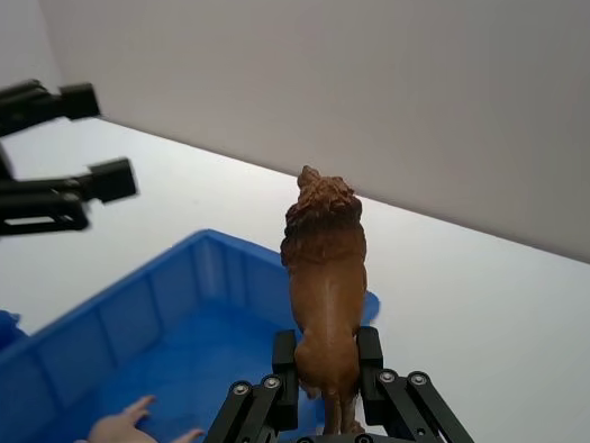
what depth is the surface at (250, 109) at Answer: 0.651 m
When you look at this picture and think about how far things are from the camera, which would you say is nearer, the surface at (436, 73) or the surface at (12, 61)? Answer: The surface at (436, 73)
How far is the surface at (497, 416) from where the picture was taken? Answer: 0.317 m
